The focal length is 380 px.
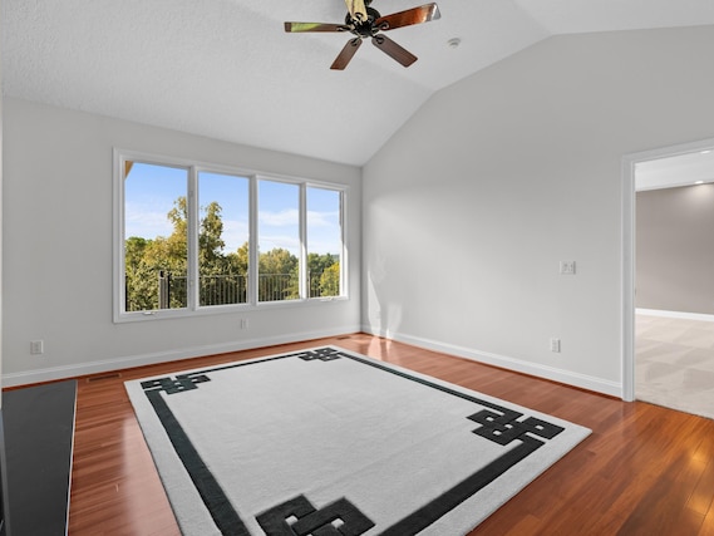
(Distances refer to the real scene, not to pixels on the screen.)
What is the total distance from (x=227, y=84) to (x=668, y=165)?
286 inches

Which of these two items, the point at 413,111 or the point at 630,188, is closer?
the point at 630,188

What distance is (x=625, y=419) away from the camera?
8.97 feet

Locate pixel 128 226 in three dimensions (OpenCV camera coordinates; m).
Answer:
(-2.51, -0.46, 4.26)

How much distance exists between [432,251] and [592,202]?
197 cm

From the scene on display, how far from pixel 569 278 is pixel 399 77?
296cm

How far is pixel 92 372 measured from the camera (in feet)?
13.0

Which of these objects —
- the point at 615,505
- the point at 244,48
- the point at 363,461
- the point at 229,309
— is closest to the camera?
the point at 615,505

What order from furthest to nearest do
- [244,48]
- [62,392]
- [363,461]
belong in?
[244,48]
[62,392]
[363,461]

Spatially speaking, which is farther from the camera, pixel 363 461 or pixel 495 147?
pixel 495 147

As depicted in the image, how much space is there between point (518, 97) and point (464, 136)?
73 centimetres

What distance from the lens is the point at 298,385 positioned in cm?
352

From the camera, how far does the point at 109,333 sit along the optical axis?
4.10m

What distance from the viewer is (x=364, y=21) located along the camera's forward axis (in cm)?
274

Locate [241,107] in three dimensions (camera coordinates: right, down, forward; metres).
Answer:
(-1.30, -1.82, 4.34)

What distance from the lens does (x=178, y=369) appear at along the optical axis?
4.08 meters

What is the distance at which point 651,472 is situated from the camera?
2047mm

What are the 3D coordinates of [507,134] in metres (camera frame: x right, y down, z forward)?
(1.63, -1.44, 4.01)

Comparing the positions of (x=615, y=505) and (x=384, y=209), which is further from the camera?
(x=384, y=209)

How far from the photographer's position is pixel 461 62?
411 centimetres

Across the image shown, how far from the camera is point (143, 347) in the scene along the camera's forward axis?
4.29m

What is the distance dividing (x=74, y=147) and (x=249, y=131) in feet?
5.83

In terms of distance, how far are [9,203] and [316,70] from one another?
320 cm
